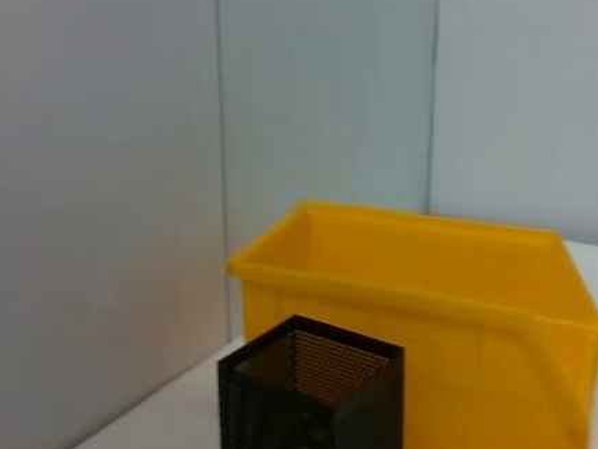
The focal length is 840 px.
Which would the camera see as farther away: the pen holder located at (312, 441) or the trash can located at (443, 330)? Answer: the trash can
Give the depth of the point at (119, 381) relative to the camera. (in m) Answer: ~0.581 meters
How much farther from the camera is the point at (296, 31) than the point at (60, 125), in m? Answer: ~0.208 meters
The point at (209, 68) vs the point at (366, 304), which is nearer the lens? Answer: the point at (366, 304)
